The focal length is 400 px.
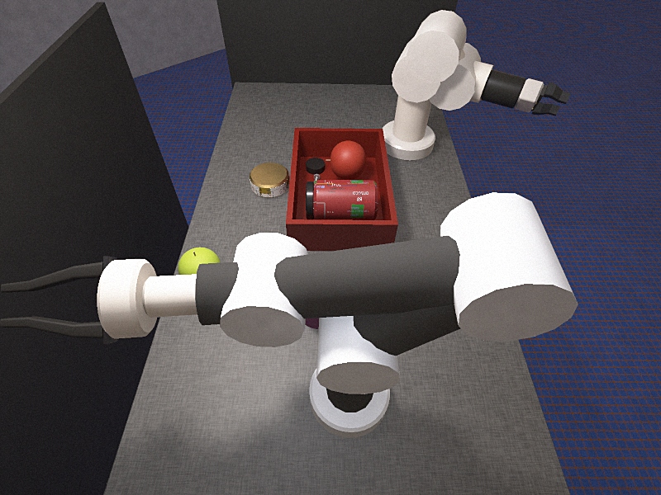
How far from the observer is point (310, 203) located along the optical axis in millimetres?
748

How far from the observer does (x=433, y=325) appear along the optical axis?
350 mm

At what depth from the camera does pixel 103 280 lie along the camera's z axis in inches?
14.99

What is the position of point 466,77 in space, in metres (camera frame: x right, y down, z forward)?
(0.273, -0.341, 0.793)

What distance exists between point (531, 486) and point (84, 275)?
0.592 m

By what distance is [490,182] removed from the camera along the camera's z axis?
2244 millimetres

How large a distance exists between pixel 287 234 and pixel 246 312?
0.353m

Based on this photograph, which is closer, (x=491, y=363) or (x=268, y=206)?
(x=491, y=363)

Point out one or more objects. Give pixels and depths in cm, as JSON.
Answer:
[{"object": "can", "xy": [269, 180], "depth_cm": 83.6}, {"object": "cap", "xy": [315, 166], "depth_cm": 89.6}, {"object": "jar", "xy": [341, 200], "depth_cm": 74.5}]

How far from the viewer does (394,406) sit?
1.879 feet

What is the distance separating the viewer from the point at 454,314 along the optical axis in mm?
336

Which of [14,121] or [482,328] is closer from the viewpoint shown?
[482,328]

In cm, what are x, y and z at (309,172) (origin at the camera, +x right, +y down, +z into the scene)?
(-4.8, -17.1, 90.2)

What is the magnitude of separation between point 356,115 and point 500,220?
2.715 feet

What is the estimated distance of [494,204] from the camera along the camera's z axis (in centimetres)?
32.5

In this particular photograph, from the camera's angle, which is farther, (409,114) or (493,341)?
(409,114)

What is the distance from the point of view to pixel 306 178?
89.1 centimetres

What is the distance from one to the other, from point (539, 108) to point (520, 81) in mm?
95
